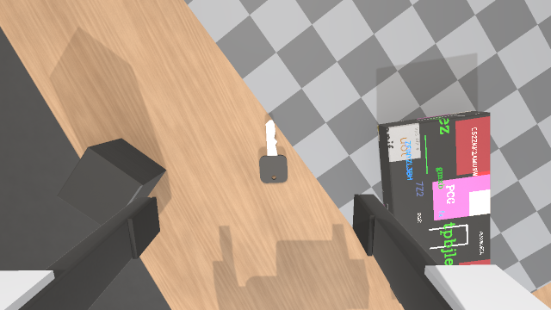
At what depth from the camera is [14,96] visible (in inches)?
46.05

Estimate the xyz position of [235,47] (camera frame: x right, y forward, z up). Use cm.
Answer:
(-3.1, 22.2, 8.3)

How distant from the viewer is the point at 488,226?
22.4 centimetres

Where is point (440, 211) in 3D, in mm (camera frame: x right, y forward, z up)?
(127, 222, -43)

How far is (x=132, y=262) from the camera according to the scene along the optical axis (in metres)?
1.314

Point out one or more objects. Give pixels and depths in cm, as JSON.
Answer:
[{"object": "box", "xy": [441, 183], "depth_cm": 21.7}, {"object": "block", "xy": [109, 179], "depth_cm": 19.9}, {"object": "key", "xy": [272, 159], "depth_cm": 23.5}]

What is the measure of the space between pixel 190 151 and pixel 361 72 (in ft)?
0.495

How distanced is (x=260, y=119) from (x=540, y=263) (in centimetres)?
27.6

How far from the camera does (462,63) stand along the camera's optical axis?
0.726 ft

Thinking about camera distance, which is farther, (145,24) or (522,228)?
(522,228)

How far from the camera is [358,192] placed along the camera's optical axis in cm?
24.4

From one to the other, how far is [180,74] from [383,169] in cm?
17.8

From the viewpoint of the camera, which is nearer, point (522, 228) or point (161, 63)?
point (161, 63)

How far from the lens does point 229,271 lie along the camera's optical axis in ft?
0.857

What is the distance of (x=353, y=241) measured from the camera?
0.253m

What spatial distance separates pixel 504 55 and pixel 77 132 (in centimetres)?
34.4

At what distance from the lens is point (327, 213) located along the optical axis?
0.815ft
